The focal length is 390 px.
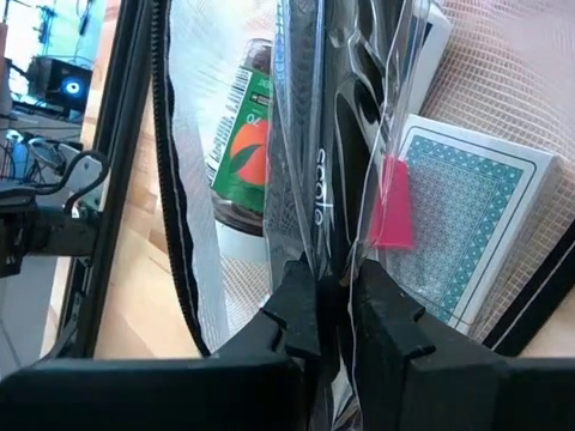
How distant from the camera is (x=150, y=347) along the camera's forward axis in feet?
1.261

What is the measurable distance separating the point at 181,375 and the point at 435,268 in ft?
0.569

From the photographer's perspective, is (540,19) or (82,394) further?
(540,19)

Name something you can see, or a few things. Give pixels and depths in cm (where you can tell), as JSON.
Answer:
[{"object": "mesh pouch", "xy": [530, 82]}, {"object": "teal-patterned card pack", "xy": [472, 222], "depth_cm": 17.8}]

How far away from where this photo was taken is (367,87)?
95 mm

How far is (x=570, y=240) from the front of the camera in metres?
0.150

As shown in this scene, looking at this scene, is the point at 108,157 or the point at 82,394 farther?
the point at 108,157

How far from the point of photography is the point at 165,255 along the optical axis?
0.378m

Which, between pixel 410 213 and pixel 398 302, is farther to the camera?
pixel 410 213

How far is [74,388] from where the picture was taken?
36mm

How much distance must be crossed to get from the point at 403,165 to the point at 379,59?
0.117 metres

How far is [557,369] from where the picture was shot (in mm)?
34

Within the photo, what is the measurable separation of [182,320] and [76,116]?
4.867 feet

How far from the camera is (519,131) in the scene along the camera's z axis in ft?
0.547

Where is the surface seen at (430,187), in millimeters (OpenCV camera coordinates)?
(72, -14, 194)

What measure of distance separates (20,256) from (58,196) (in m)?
0.072

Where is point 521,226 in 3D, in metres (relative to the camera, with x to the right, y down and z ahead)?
(0.101, 0.005, 0.163)

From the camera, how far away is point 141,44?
40.9 centimetres
